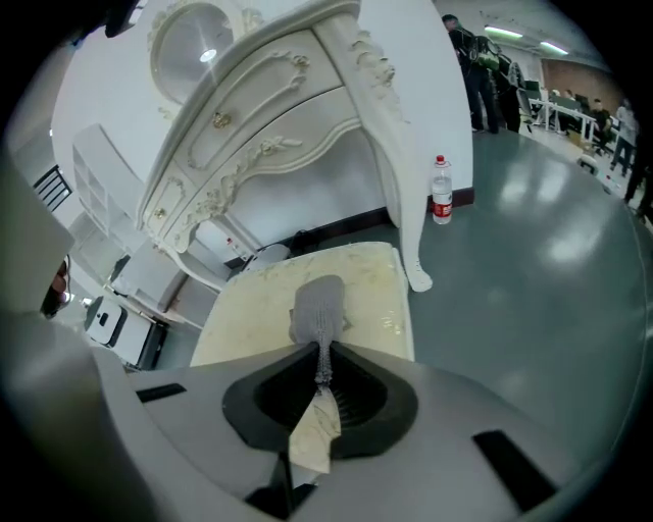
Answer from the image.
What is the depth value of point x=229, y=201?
0.337 m
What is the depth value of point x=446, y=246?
0.565 m
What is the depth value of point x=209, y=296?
1.061 m
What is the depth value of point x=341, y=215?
0.826 m
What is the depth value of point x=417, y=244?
0.379 m
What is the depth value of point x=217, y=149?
0.229 m
